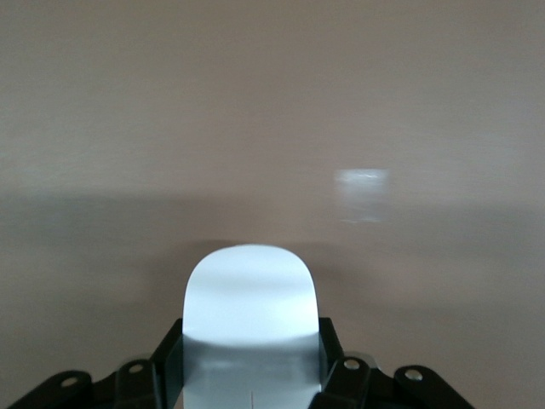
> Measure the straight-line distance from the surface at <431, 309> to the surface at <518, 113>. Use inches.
around 4.9 inches
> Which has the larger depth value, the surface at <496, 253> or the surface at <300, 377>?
the surface at <496, 253>
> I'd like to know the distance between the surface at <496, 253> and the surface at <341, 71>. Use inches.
around 5.5 inches
